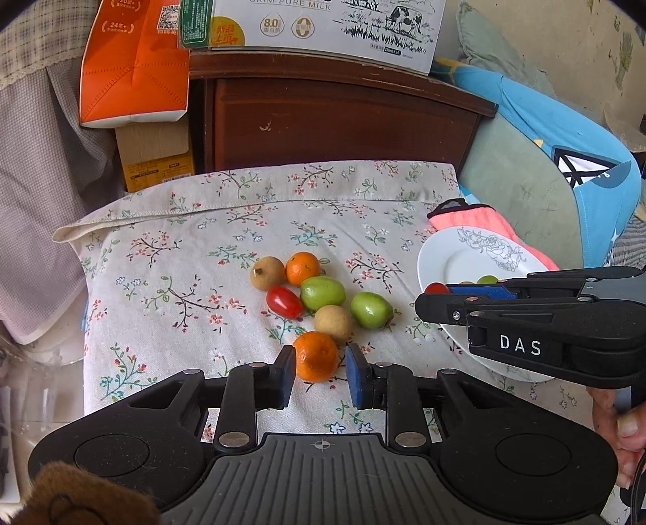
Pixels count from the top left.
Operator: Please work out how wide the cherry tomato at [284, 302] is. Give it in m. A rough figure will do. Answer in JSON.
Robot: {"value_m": 0.02}
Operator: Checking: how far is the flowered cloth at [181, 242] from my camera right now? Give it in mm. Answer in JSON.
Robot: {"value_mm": 281}
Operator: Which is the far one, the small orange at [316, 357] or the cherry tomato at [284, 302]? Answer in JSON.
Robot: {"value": "cherry tomato"}
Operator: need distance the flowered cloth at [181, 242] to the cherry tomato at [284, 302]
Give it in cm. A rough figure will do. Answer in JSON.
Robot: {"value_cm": 14}
